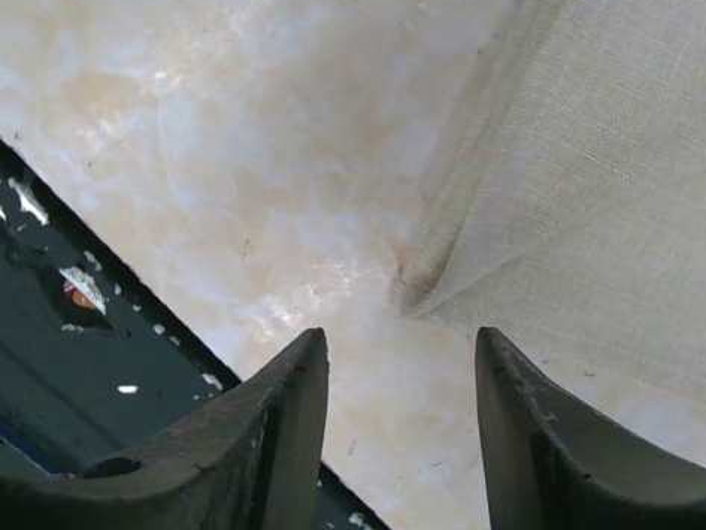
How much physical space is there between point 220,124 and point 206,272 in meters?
0.045

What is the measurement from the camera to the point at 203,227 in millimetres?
194

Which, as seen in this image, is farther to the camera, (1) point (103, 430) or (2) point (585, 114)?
(1) point (103, 430)

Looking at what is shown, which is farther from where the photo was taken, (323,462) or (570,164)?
(323,462)

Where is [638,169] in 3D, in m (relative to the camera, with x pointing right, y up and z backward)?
(0.085, 0.029, -0.185)

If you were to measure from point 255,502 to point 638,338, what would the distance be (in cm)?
17.1

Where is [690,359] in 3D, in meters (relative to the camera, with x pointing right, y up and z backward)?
(0.116, -0.033, -0.212)

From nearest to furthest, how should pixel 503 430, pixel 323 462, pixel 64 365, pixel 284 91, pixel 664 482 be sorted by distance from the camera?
pixel 664 482 < pixel 503 430 < pixel 284 91 < pixel 64 365 < pixel 323 462

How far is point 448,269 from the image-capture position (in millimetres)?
200

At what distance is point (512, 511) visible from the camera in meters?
0.086

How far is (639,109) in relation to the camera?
0.581 ft

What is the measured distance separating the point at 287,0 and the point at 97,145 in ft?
0.215

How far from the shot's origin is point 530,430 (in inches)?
3.36

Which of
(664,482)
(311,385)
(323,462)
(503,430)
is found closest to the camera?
(664,482)

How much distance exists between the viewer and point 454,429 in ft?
0.739

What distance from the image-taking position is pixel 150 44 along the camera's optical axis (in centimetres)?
17.3

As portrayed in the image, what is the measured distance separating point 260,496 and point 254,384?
32mm

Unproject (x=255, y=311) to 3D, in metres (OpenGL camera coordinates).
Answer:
(-0.030, -0.014, -0.205)

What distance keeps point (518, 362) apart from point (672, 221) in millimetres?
107

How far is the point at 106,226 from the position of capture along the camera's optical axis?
0.634ft

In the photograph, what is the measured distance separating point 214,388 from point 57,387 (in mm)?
48

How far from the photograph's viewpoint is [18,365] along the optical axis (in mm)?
209
